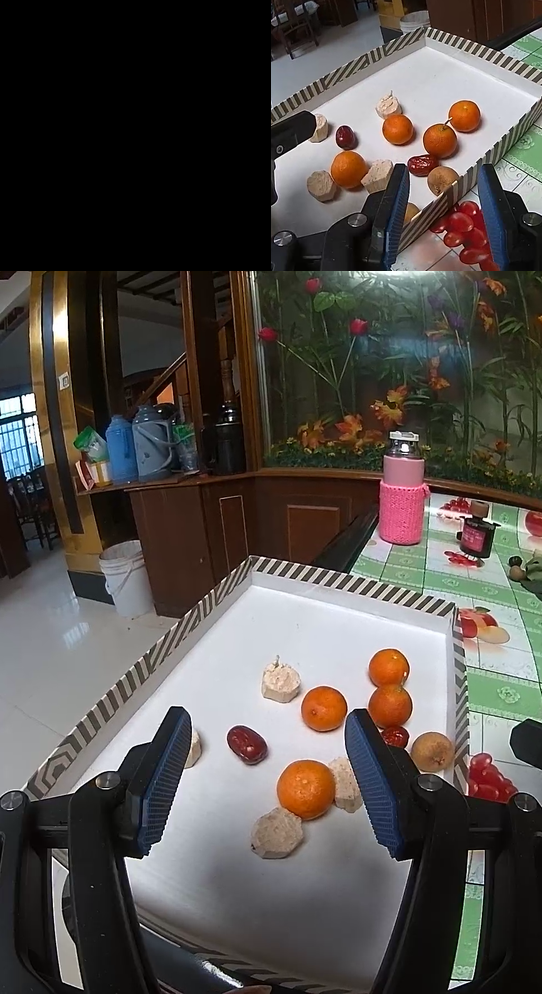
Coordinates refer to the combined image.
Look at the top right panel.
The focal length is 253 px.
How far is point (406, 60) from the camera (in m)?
0.38
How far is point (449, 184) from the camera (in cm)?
19.1
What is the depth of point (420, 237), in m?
0.18
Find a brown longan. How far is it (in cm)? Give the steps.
Position in the image: (439, 179)
Edges: (429, 188), (452, 169)
Size in pixels = sqrt((452 - 429)**2 + (188 - 169)**2) = 30 px
True size ~ 2.4 cm
Depth = focal length * true size / size in pixels = 253 * 2.4 / 30 = 20.2 cm
